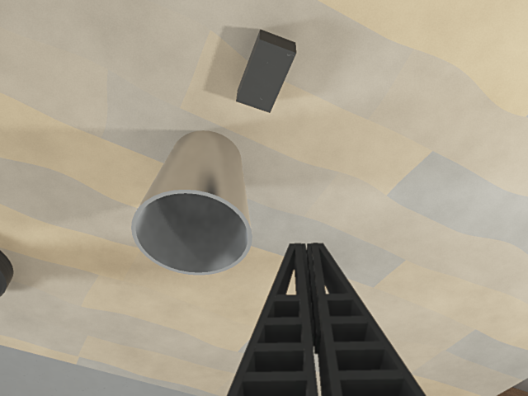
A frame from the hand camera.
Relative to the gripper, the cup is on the left.
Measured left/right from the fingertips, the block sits 0.01 m left.
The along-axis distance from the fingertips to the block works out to 0.21 m.
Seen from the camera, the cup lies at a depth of 0.39 m.
